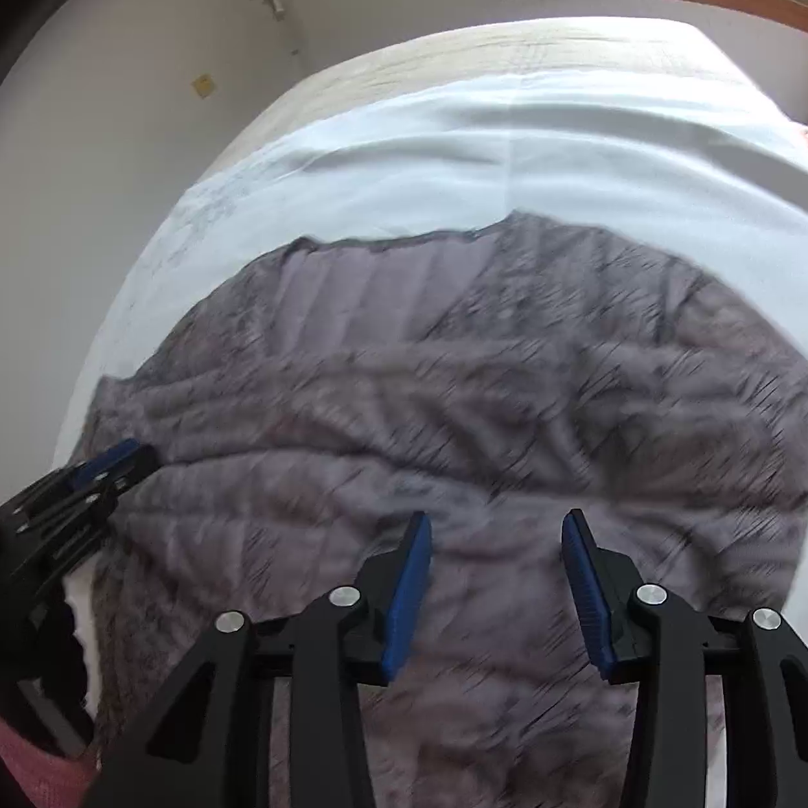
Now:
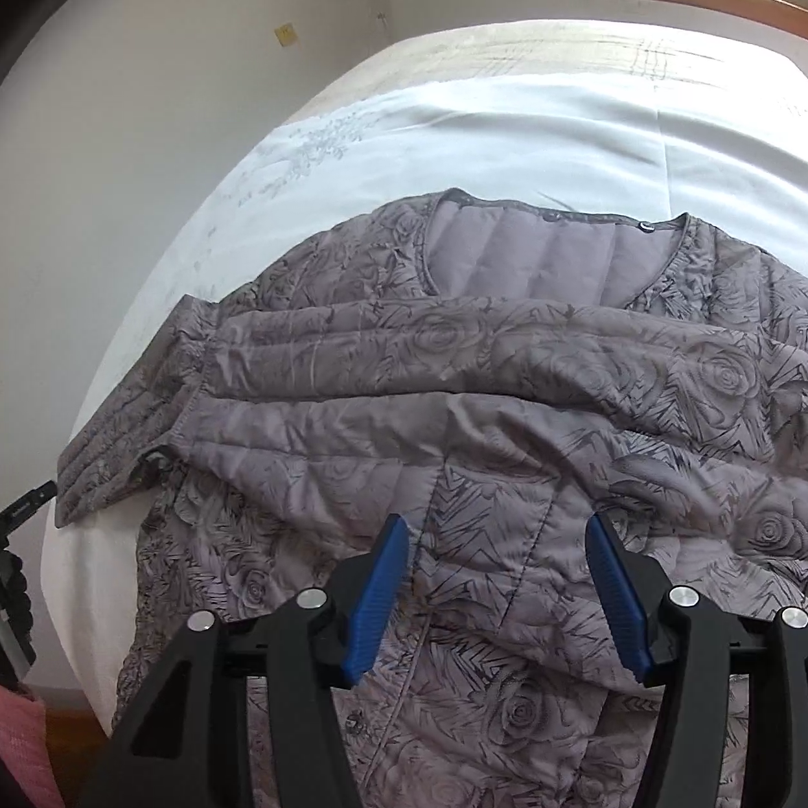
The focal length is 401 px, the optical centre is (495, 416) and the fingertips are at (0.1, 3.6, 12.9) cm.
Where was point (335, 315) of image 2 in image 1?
[195, 387]
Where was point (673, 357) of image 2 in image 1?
[447, 390]
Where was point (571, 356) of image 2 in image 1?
[347, 406]
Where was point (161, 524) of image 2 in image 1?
[103, 583]
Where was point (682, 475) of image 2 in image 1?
[475, 514]
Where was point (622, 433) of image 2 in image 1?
[395, 480]
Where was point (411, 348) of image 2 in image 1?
[236, 416]
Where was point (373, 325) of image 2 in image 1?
[215, 395]
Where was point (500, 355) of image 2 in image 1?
[291, 414]
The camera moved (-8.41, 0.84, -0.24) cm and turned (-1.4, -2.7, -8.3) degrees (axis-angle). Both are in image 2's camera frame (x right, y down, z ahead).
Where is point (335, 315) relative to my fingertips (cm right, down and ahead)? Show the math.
Same point in image 1: (195, 387)
Lens distortion: too large to triangulate
Estimated depth ≈ 20.5 cm
Right of the camera ≈ -8.9 cm
Down from the camera ≈ -5.6 cm
Offset = (right, down, depth) − fingertips = (-8.9, -5.6, 20.5) − (0.1, 3.6, 12.9) = (-9.0, -9.2, 7.6) cm
Between the fingers? no
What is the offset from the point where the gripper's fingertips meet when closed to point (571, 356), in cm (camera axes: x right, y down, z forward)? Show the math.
Same point in image 1: (347, 406)
Lens distortion: small
Without the rotation = (347, 406) rotated by (1.4, 2.7, 8.3) degrees = (371, 377)
Parallax in x = 371 − 571 = -200 px
Pixels from centre = 371 − 495 = -124 px
Depth = (focal length × move right − pixels from centre × move ahead) ÷ parallax = (401 × (-8.41) − (-124) × (-0.24)) ÷ (-200) = (-3372.41 − 29.76) ÷ (-200) = -3402.17 ÷ (-200) = 17.0 cm
Right of the camera = (x − centre x) × depth ÷ focal length = (571 − 495) × 17.0 ÷ 401 = 3.2 cm
Down from the camera = (y − centre y) × depth ÷ focal length = (356 − 416) × 17.0 ÷ 401 = -2.5 cm
Offset = (right, down, depth) − fingertips = (3.2, -2.5, 17.0) − (0.1, 3.6, 12.9) = (3.1, -6.1, 4.1) cm
Between the fingers? no
